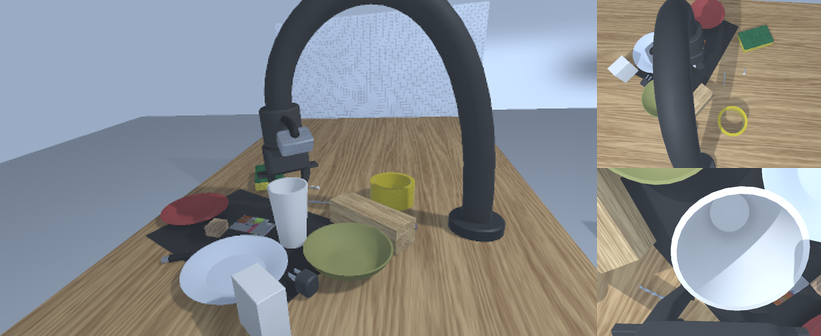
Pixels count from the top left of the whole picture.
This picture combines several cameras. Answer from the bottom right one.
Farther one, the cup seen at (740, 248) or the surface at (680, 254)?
the cup seen at (740, 248)

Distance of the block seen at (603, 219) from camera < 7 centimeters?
no

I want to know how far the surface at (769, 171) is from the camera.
15.0 centimeters

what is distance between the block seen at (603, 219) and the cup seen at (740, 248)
12.4 centimeters

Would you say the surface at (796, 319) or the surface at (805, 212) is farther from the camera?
the surface at (796, 319)

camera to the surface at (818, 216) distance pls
17.1 centimeters

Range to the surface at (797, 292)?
22.5 centimeters

